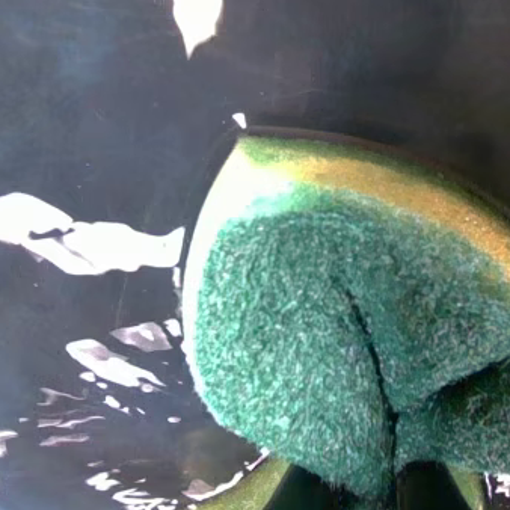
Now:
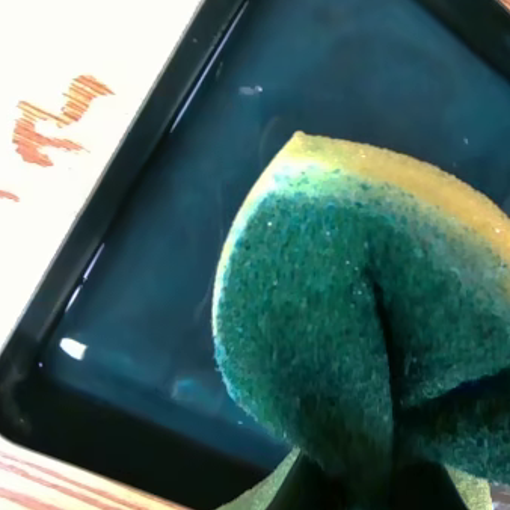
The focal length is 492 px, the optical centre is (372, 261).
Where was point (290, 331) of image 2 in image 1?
moved
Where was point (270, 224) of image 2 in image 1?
moved
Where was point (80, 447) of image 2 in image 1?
out of view
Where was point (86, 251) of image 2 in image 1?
out of view
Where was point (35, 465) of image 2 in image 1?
out of view
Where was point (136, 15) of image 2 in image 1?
out of view
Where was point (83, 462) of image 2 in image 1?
out of view
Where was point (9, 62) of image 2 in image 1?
out of view
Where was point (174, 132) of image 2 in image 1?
out of view
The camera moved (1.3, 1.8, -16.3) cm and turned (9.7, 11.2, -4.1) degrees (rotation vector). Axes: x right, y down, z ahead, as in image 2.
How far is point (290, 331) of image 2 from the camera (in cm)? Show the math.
Match in image 1: it moved, so can't triangulate
Estimated depth ~ 6.6 cm
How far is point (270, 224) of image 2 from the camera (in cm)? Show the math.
Match in image 1: it moved, so can't triangulate
Estimated depth ~ 6.3 cm
